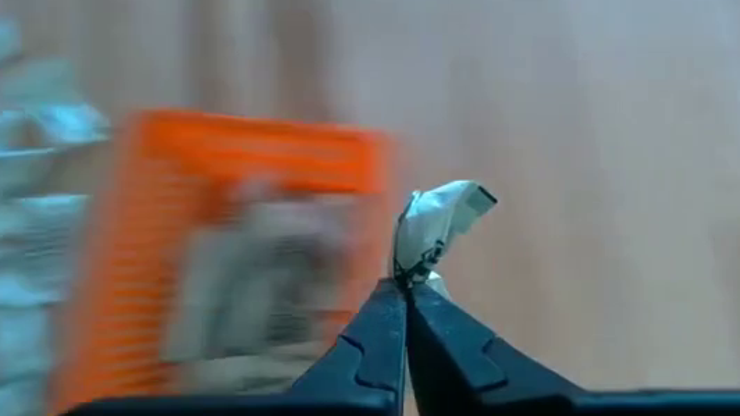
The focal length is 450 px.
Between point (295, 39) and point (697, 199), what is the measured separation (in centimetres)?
23.0

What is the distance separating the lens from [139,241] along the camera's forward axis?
20.2cm

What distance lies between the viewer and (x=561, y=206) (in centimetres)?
23.2

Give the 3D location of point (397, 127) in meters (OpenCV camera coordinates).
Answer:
(0.015, -0.043, 0.246)

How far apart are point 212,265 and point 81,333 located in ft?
0.280

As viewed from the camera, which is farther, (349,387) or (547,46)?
(547,46)

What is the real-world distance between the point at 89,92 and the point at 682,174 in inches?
12.90

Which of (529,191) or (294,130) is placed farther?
(529,191)

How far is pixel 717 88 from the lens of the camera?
0.785 feet

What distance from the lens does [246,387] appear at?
0.701 ft

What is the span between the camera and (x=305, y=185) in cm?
22.9

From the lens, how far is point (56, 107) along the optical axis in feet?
0.847

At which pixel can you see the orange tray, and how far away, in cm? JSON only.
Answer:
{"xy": [241, 156], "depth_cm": 21.5}

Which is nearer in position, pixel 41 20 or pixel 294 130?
pixel 294 130

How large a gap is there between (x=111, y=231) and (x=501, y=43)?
8.58 inches

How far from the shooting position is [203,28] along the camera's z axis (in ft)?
0.868

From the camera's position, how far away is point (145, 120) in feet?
0.643

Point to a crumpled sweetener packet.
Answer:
(440, 224)

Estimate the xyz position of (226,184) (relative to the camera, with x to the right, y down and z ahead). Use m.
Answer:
(-0.075, -0.012, 0.235)
